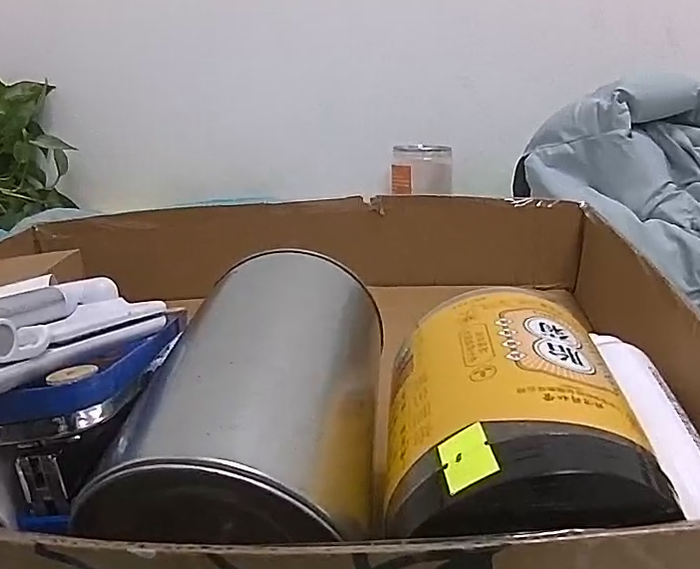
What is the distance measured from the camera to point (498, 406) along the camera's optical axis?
5.71 inches

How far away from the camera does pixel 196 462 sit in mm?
134

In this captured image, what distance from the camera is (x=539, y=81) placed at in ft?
2.808

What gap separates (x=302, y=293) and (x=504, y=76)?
2.434 ft

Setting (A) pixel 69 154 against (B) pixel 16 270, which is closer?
(B) pixel 16 270

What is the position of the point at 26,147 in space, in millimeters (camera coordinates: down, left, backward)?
(-237, 490, -839)

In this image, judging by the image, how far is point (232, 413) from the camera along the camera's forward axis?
15.3 centimetres

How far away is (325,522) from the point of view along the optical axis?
0.434 feet

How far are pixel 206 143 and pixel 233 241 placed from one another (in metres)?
0.497

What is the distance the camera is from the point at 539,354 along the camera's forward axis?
16.8 cm

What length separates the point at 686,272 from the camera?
400mm

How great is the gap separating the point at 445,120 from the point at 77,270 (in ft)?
2.042

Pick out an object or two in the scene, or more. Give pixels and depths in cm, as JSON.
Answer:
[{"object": "silver metal canister", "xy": [240, 401], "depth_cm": 16.0}, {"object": "white tube", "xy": [667, 430], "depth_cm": 19.2}, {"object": "yellow-labelled jar", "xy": [519, 412], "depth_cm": 14.1}]

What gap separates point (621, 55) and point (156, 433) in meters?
0.922

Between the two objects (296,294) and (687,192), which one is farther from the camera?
(687,192)

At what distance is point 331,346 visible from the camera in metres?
0.207

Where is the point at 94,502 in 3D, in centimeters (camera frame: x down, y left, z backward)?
(5.2, 6.5, -13.6)

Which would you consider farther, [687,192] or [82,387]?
[687,192]
